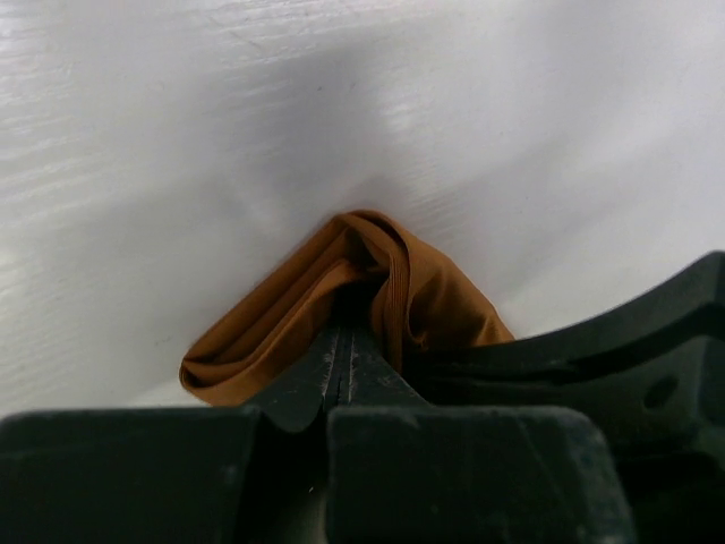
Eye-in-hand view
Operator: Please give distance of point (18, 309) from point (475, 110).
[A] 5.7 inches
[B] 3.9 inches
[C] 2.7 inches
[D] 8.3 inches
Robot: A
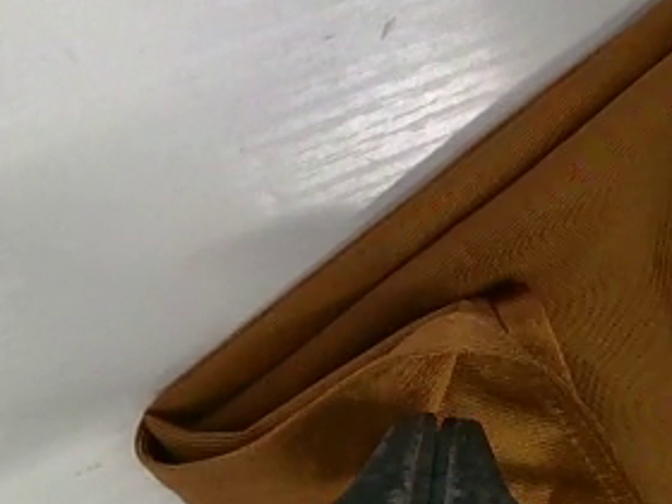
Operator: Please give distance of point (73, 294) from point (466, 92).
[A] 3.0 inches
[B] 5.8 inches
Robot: A
